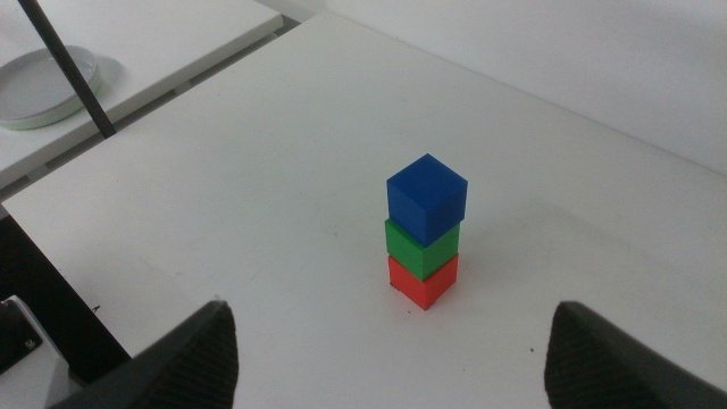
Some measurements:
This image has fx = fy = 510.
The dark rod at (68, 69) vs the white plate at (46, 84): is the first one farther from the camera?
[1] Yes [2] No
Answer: 2
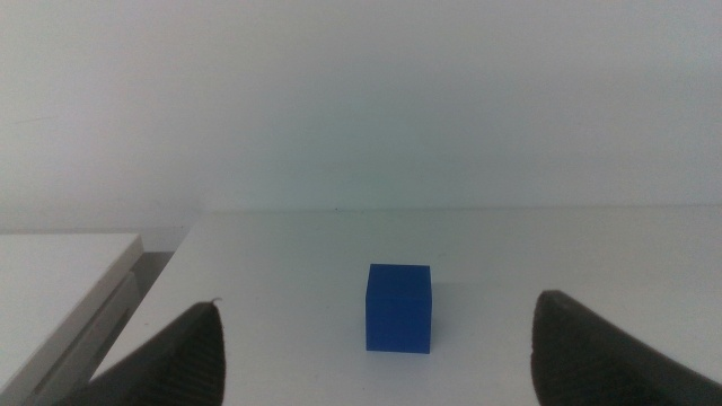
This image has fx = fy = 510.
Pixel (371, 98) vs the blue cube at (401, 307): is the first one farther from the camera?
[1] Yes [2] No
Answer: 1
